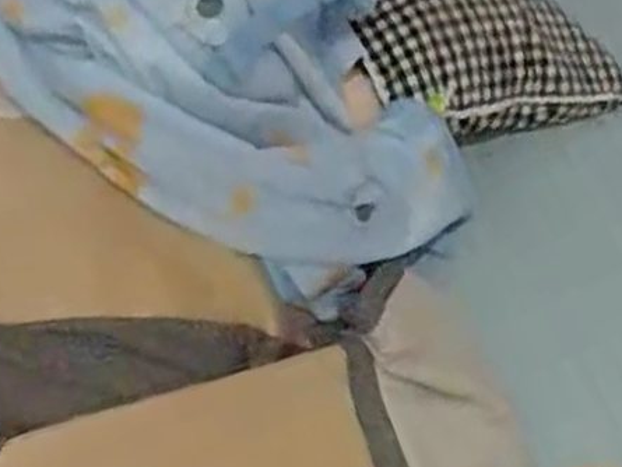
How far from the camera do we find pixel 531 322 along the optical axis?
1.628 meters

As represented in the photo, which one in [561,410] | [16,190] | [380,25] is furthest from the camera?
[561,410]

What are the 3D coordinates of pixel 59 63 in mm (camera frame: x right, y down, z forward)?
(-236, -160, 956)

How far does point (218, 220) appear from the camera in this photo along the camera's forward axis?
3.344ft

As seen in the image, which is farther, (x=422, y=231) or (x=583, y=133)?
(x=583, y=133)

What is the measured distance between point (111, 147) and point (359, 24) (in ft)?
1.086

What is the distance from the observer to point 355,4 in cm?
109.1

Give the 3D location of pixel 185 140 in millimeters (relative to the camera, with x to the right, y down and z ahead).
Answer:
(-119, -88, 965)

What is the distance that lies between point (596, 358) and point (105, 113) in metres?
0.934

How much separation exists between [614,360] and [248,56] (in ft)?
2.918

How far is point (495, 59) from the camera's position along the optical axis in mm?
1204

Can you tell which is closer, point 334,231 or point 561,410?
point 334,231

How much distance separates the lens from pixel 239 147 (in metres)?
0.983

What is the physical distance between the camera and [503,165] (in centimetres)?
166.6

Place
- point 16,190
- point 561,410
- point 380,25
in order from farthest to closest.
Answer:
point 561,410, point 380,25, point 16,190

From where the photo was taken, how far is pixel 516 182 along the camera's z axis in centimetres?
167.3

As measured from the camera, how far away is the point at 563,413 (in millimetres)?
1557

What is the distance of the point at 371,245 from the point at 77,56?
1.170 ft

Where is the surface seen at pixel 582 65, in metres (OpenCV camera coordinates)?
(0.351, -0.217, 1.283)

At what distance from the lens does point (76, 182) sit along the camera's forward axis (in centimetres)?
98.8

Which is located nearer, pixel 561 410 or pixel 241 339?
pixel 241 339

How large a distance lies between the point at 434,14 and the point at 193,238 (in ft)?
1.350

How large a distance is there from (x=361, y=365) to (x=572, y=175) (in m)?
0.788
